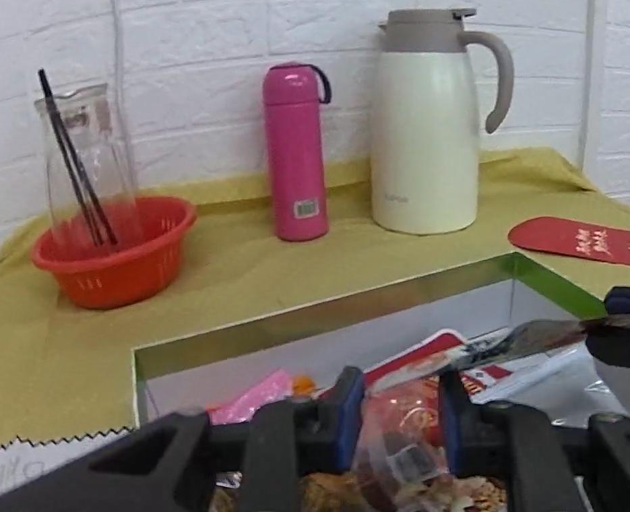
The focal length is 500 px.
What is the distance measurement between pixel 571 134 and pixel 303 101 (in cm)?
45.5

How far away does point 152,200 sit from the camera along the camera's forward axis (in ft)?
1.862

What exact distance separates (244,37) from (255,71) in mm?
45

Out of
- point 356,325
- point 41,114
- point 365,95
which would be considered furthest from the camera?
point 365,95

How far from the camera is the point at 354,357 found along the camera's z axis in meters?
0.329

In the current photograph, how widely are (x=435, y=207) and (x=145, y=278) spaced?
1.071ft

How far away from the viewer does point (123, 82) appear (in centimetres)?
54.1

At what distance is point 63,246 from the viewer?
476mm

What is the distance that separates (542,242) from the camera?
1.691ft

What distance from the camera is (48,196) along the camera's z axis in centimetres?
44.5

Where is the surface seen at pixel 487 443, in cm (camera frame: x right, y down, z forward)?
(3.6, 4.1, 9.7)

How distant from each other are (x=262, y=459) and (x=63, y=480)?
35 millimetres

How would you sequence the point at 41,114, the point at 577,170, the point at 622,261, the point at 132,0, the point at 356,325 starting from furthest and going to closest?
the point at 577,170 > the point at 132,0 > the point at 622,261 > the point at 41,114 > the point at 356,325

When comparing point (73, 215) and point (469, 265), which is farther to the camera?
point (73, 215)

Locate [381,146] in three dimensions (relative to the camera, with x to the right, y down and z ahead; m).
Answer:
(0.074, -0.126, 0.566)

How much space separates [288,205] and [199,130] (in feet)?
0.483

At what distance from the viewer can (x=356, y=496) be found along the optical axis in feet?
0.661

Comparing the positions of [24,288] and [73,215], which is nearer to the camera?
[73,215]

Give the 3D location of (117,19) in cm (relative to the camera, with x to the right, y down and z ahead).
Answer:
(-24.3, -26.9, 50.9)

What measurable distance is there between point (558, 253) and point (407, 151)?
201 millimetres

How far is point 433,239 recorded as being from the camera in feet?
1.838

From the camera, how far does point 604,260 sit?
0.465 m

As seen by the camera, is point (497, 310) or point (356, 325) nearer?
point (356, 325)
